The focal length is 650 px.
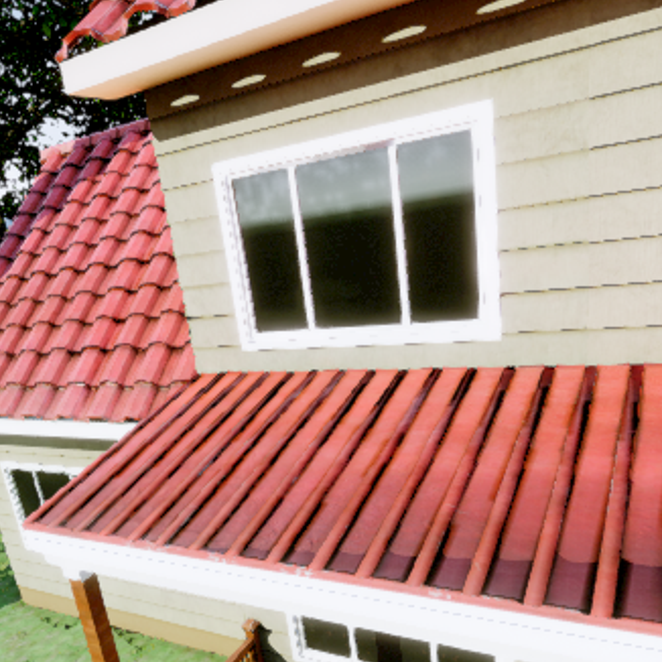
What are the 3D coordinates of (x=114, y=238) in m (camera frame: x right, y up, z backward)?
(-2.81, 1.13, -8.42)

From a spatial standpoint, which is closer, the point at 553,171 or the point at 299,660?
the point at 553,171

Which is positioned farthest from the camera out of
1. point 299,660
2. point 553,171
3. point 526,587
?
point 299,660

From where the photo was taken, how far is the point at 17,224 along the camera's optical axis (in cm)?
972

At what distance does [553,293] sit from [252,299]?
218cm

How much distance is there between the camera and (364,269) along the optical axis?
4.72 m

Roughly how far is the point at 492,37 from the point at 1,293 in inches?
286

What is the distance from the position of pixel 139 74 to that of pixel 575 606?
4179mm

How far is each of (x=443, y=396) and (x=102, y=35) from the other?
128 inches

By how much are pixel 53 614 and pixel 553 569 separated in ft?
28.0

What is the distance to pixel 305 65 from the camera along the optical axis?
15.0 ft

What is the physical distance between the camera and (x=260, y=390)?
487cm

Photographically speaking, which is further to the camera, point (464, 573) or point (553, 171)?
point (553, 171)

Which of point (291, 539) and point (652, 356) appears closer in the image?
point (291, 539)

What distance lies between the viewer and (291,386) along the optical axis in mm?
4819

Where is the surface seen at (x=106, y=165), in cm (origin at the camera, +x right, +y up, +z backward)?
(-331, 233, -974)

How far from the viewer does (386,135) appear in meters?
4.44

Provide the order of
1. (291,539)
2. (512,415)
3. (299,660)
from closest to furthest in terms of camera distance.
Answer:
(291,539) < (512,415) < (299,660)

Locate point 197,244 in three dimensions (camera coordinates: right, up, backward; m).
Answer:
(-1.07, 0.64, -5.20)

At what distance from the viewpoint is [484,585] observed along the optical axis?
103 inches

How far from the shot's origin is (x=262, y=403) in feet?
15.2

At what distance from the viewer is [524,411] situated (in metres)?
3.83

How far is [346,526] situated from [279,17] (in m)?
2.89
